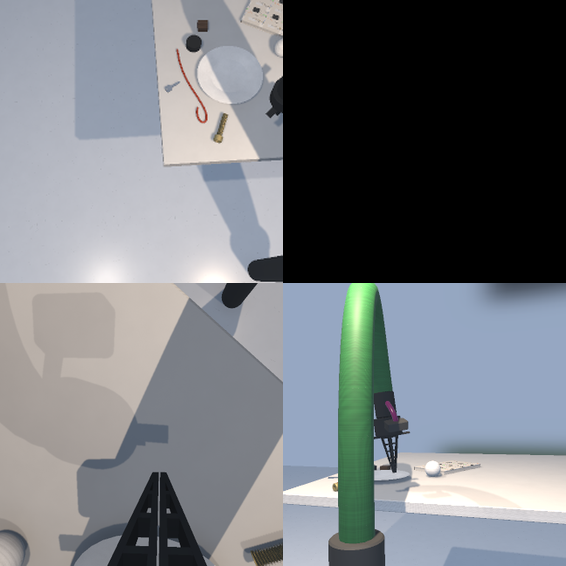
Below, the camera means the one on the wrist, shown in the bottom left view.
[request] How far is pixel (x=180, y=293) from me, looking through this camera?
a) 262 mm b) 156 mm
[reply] b
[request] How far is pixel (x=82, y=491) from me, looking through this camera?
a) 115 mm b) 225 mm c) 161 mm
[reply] b
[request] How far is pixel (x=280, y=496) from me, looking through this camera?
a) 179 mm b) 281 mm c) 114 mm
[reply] a
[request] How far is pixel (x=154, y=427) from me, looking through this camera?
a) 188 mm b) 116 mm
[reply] a
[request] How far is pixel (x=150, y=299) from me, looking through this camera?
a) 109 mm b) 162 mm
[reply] b
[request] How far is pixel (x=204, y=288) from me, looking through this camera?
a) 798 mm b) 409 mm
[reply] a
